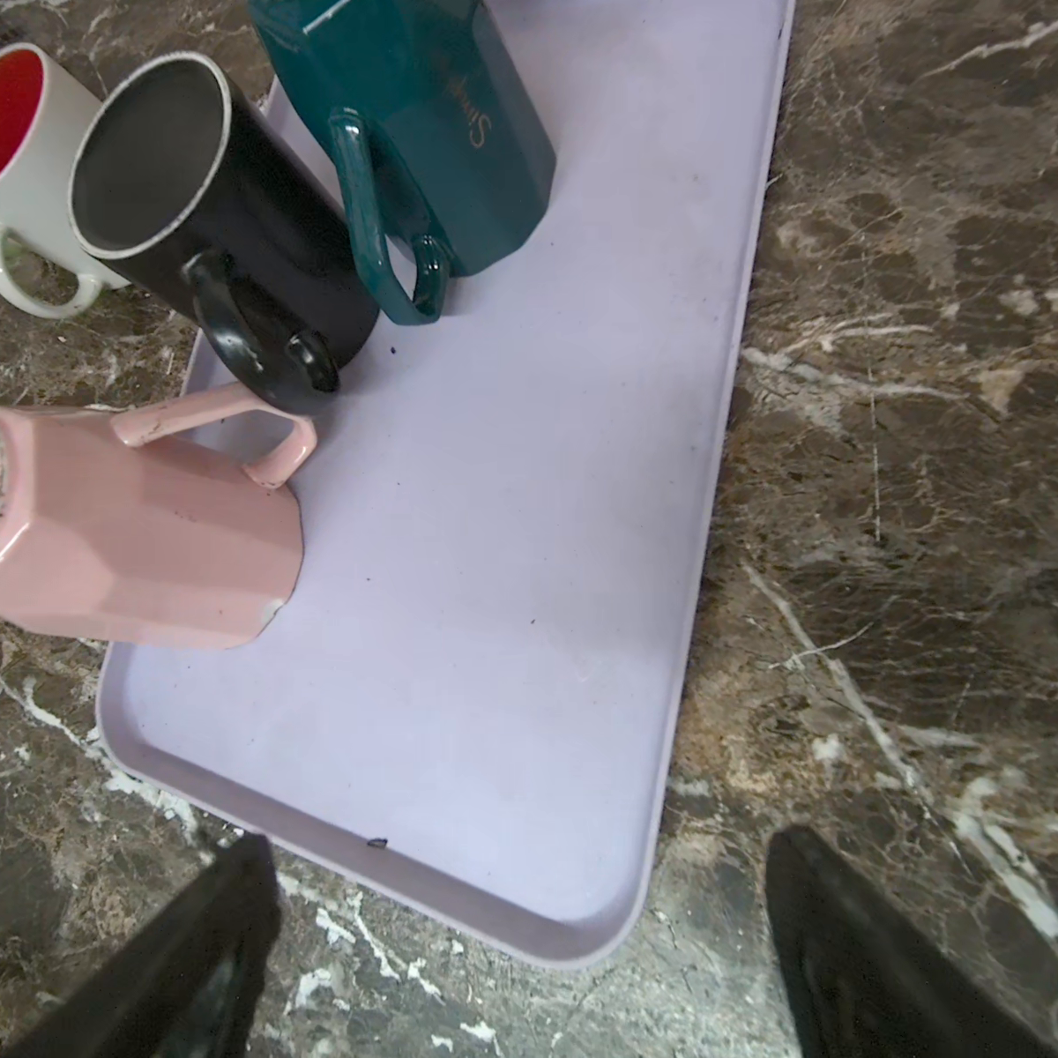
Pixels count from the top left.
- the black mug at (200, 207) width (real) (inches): 2.8
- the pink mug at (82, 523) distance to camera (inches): 7.4
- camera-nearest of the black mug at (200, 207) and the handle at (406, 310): black mug
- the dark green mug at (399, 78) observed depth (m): 0.191
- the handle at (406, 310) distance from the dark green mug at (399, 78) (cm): 7.3
